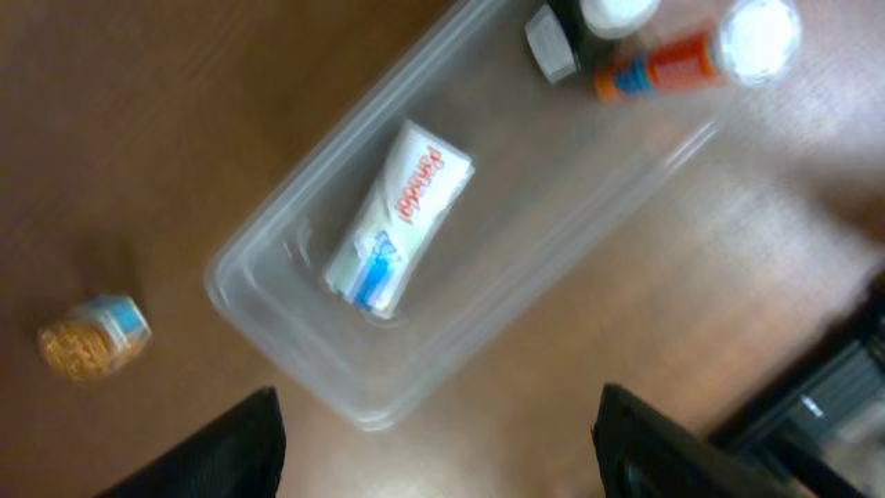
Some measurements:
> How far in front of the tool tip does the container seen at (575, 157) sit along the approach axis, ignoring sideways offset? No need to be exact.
Around 26cm.
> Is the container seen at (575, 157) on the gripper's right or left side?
Right.
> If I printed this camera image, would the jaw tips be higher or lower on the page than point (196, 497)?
Higher.
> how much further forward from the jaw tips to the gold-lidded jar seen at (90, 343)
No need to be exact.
Around 16cm.
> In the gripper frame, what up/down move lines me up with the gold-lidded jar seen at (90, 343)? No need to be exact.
11cm down.
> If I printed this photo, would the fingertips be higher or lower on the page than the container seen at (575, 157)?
Lower.
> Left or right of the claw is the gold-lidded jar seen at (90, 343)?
Left.
